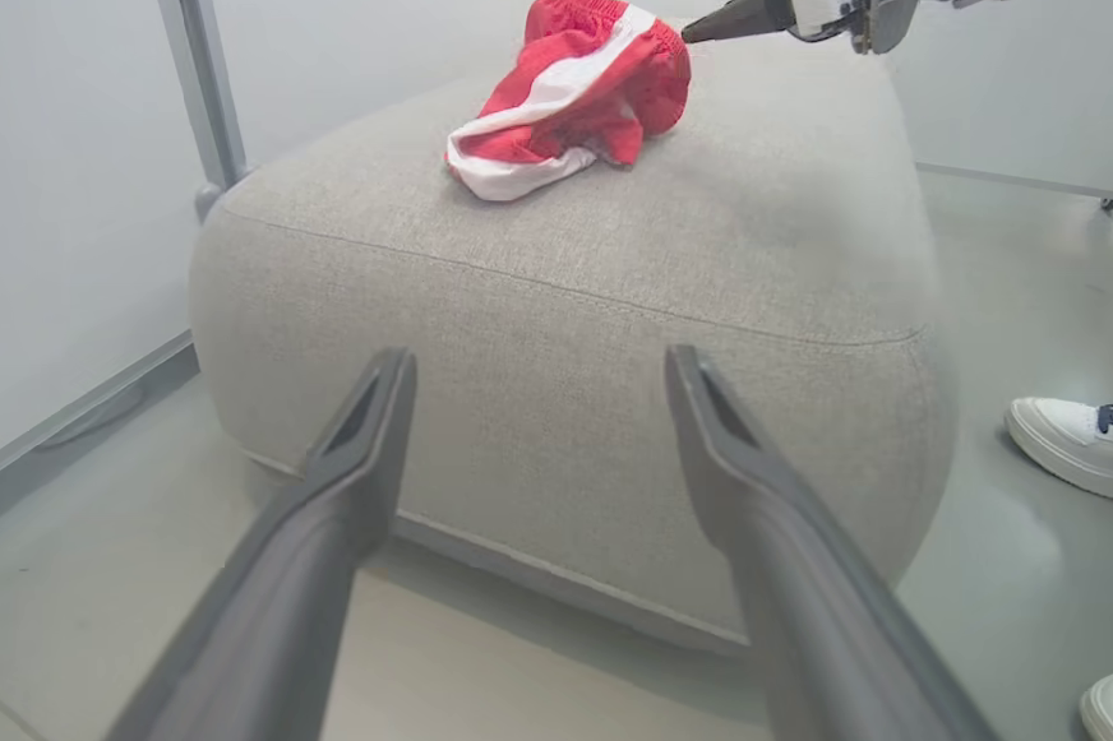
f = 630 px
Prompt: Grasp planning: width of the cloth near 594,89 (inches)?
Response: around 4.0 inches

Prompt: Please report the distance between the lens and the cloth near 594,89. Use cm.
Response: around 39.9 centimeters

